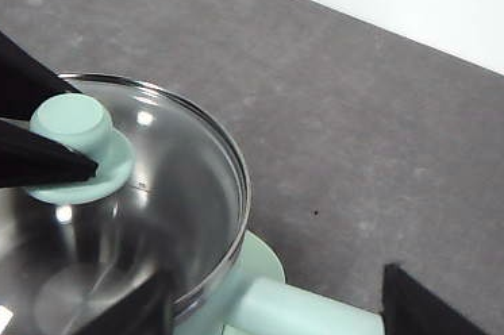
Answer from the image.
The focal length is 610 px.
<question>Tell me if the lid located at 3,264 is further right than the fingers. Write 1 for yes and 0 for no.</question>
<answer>0</answer>
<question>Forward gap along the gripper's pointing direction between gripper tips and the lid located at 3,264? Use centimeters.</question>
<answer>14.2 centimeters.</answer>
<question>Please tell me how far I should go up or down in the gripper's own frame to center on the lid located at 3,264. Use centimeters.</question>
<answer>8.5 centimeters down.</answer>
